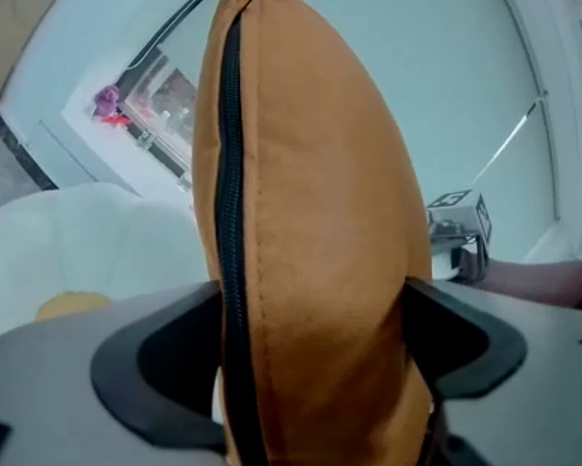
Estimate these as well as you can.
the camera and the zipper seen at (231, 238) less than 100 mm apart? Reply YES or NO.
YES

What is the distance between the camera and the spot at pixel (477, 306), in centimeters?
5.1 cm from the camera.

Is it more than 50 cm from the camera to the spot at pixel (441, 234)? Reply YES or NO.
NO

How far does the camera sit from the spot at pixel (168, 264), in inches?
I'd say 29.7 in.

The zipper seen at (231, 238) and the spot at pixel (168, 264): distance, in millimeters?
802 mm or so.

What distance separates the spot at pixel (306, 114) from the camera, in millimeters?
Maybe 65 mm.

